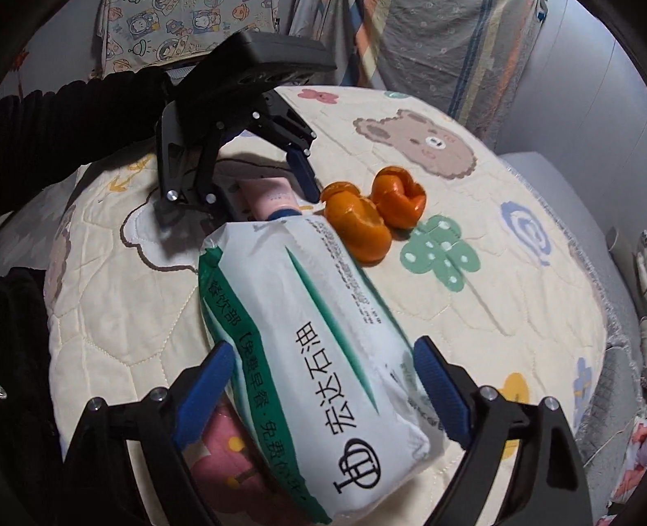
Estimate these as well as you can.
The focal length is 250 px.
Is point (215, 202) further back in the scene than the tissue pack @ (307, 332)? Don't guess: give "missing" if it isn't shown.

Yes

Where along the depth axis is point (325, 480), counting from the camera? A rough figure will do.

0.06 m

